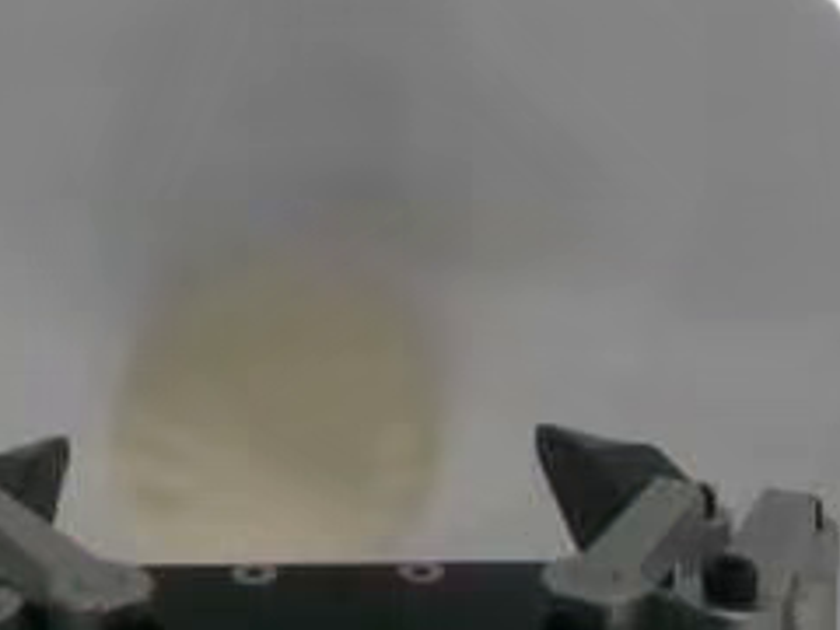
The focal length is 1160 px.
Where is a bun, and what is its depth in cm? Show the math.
Location: (281, 386)
Opposite edges: (117, 407), (442, 407)
Size in the image = 442 - 117 = 325 px
Physical size ~ 8.3 cm
Distance = focal length * physical size / size in the image = 1160 * 8.3 / 325 = 29.6 cm
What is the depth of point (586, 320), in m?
0.300
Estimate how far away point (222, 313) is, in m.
0.282
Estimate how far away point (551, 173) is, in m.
0.295
